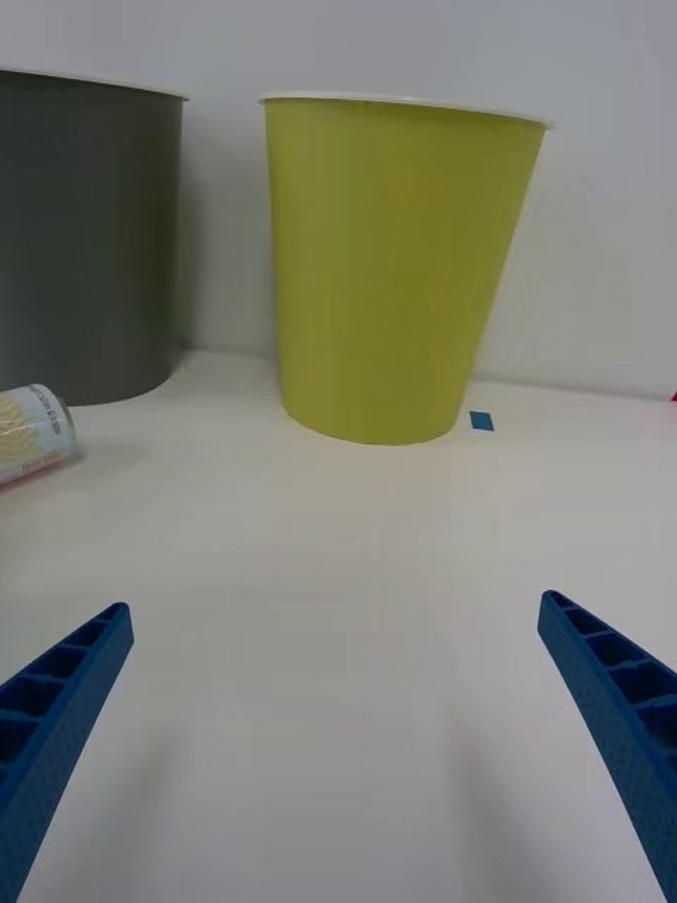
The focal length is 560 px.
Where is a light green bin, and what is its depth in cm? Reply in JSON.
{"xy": [398, 270], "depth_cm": 35.8}
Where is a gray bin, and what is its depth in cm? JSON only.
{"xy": [85, 233], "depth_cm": 38.6}
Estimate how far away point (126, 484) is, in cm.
35.7
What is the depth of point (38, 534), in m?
0.306
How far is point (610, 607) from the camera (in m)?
0.295
